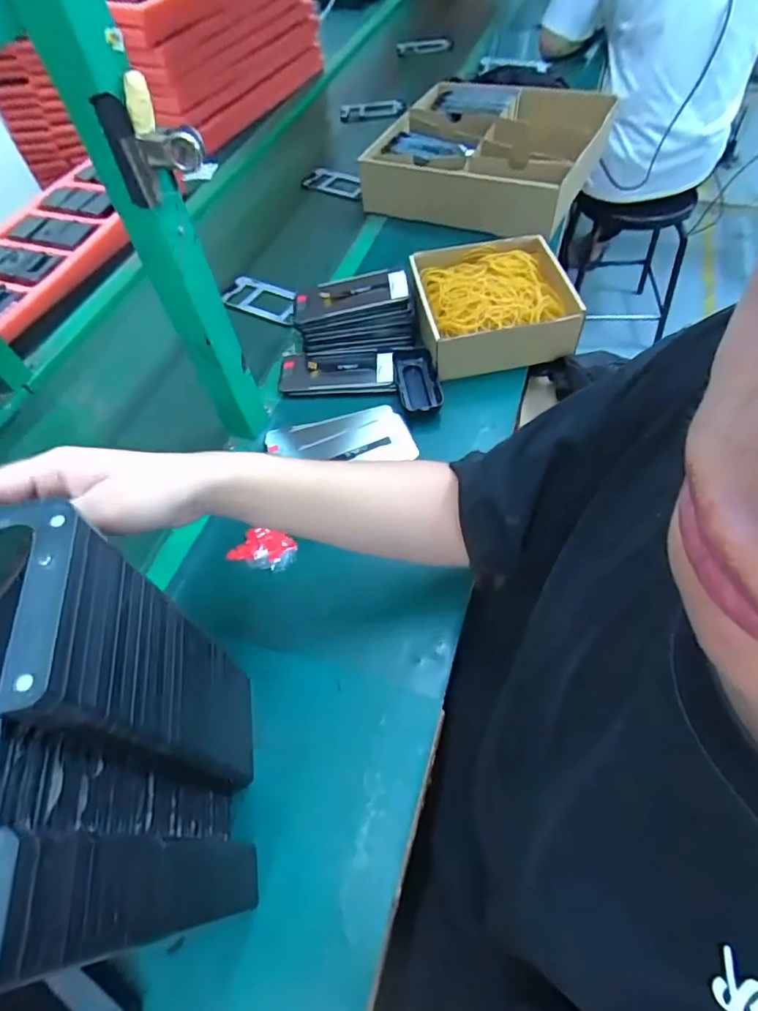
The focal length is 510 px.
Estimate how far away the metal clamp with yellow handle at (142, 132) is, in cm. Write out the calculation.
Edge pixels: (125, 72), (198, 173)
Physical size ≈ 9.3 cm
Size in pixels = √((198 − 125)² + (173 − 72)²) = 125 px
Distance = focal length × physical size / size in pixels = 510 × 9.3 / 125 = 37.9 cm
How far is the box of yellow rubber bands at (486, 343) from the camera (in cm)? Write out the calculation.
Edge pixels: (419, 328), (582, 301)
Physical size ≈ 22.6 cm
Size in pixels = √((582 − 419)² + (328 − 301)²) = 165 px
Distance = focal length × physical size / size in pixels = 510 × 22.6 / 165 = 69.9 cm
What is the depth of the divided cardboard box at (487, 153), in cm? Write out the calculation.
Edge pixels: (367, 148), (592, 170)
Physical size ≈ 41.6 cm
Size in pixels = √((592 − 367)² + (170 − 148)²) = 226 px
Distance = focal length × physical size / size in pixels = 510 × 41.6 / 226 = 93.9 cm
